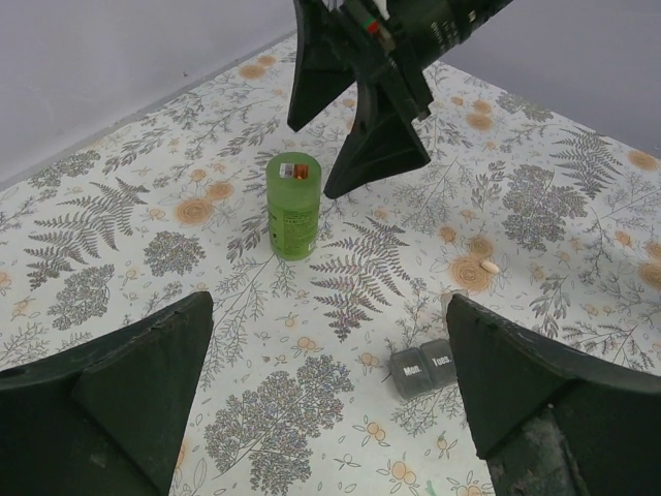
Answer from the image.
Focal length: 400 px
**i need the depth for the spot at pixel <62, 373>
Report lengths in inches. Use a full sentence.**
Relative to the camera, the spot at pixel <62, 373> sits at a depth of 2.9 inches.

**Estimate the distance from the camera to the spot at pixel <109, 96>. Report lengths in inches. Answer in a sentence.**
The camera's distance to the spot at pixel <109, 96> comes out to 20.8 inches.

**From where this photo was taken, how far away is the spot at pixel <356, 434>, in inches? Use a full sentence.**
Measured from the camera, the spot at pixel <356, 434> is 13.1 inches away.

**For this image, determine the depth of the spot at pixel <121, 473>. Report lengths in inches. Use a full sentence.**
In camera coordinates, the spot at pixel <121, 473> has a depth of 3.4 inches.

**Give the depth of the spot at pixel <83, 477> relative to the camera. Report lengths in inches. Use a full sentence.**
The estimated depth of the spot at pixel <83, 477> from the camera is 3.0 inches.

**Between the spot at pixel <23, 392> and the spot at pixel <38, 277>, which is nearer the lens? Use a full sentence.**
Of the spot at pixel <38, 277> and the spot at pixel <23, 392>, the lower depth value goes to the spot at pixel <23, 392>.

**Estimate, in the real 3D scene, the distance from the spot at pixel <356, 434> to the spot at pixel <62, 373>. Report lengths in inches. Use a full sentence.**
The distance from the spot at pixel <356, 434> to the spot at pixel <62, 373> is 11.7 inches.

